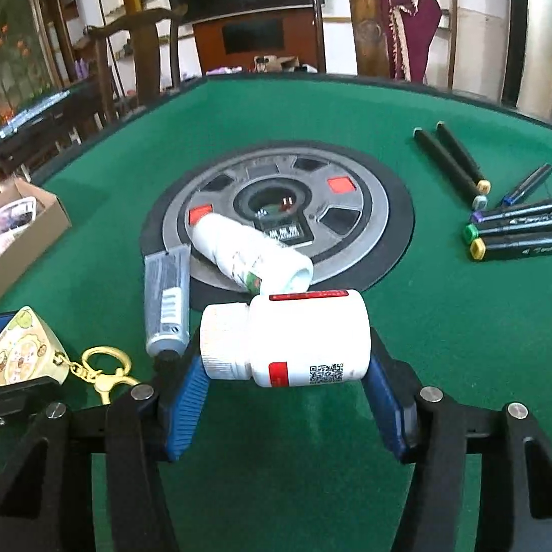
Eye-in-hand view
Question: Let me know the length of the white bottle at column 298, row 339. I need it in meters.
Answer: roughly 0.055 meters

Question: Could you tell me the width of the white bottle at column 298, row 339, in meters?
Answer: roughly 0.031 meters

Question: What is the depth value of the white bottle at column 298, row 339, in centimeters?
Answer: roughly 9.4 centimeters

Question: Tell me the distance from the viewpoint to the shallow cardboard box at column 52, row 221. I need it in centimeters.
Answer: roughly 24.9 centimeters

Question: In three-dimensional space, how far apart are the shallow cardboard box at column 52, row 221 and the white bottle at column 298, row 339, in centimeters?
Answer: roughly 29.3 centimeters

